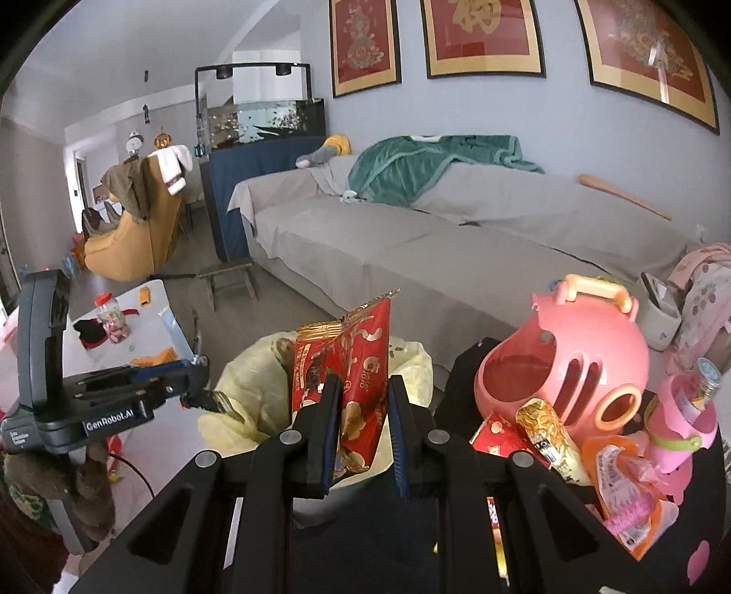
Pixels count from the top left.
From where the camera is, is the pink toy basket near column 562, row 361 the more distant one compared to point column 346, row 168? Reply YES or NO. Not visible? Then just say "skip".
NO

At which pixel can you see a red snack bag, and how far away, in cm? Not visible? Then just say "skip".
column 352, row 357, 12 centimeters

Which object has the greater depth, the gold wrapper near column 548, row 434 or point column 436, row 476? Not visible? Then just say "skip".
the gold wrapper near column 548, row 434

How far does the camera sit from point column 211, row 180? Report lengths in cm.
approximately 156 centimeters

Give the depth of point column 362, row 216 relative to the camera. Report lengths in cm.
approximately 127 centimeters

